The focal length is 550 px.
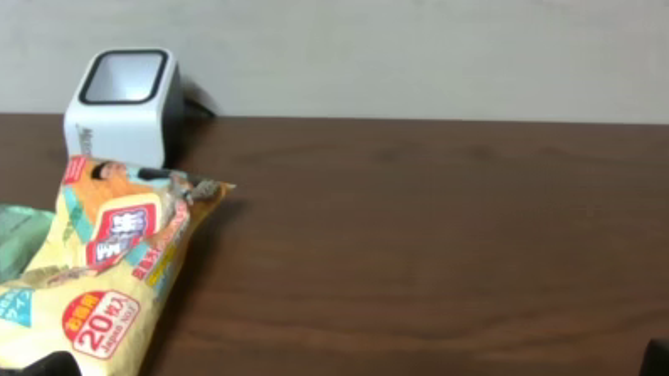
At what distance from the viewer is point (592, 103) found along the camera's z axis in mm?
599

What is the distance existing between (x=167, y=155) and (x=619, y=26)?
0.48 m

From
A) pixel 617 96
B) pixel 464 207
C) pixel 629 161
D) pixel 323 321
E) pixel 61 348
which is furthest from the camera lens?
pixel 617 96

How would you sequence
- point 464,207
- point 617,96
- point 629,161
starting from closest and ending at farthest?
point 464,207
point 629,161
point 617,96

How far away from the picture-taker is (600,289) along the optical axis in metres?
0.36

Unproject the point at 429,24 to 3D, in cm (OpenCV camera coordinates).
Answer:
(10.1, -17.2, 57.3)

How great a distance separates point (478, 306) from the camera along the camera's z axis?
353 mm

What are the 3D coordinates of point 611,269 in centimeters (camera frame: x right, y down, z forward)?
(19.8, 5.8, 38.2)

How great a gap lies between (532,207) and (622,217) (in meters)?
0.07

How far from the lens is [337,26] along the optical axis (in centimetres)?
58.2

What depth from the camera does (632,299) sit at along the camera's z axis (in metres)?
0.35

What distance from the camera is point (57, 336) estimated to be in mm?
282

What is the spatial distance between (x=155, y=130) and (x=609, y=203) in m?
0.40

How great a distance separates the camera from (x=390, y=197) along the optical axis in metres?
0.47

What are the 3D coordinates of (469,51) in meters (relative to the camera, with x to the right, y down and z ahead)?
(0.146, -0.147, 0.583)

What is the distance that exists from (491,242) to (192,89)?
38.6 centimetres

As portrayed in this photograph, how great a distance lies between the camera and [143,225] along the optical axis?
0.37m

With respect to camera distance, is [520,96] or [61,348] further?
[520,96]

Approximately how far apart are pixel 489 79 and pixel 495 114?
42 mm

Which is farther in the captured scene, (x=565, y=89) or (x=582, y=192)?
(x=565, y=89)

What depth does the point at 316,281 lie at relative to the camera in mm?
379

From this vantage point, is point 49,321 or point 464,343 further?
point 464,343

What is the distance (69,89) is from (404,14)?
0.39m
